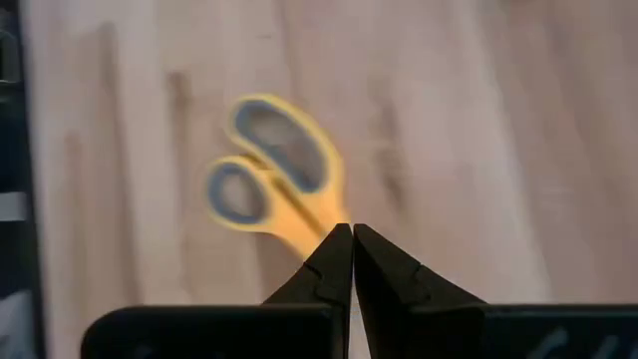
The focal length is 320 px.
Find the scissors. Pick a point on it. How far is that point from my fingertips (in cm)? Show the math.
Where the fingertips would meet: at (355, 235), depth ≈ 10.9 cm
Scissors: at (300, 210), depth ≈ 16.5 cm
Ahead = object depth - fingertip depth = 16.5 - 10.9 = 5.6 cm
Right of the fingertips ≈ -2.2 cm
Down from the fingertips ≈ -0.3 cm
Total distance = √(ahead² + right² + down²) = √(5.6² + (-2.2)² + (-0.3)²) = 6.0 cm
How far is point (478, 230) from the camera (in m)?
0.139
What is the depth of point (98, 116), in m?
0.226
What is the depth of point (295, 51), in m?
0.174
